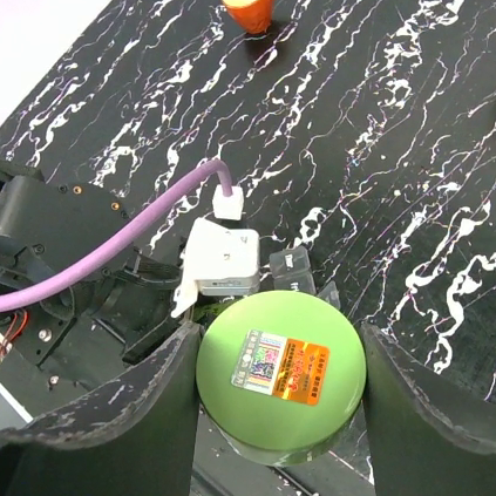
Would the green bottle lid go between two walls 10cm apart? Answer yes or no.
yes
Checking: how far is the green bottle lid @ [282, 369] from the orange cup @ [243, 7]?
The Euclidean distance from the green bottle lid @ [282, 369] to the orange cup @ [243, 7] measures 58.1cm.
The orange cup and the green bottle lid: which one is nearer to the camera?
The orange cup and the green bottle lid differ in depth, and the closer of them is the green bottle lid.
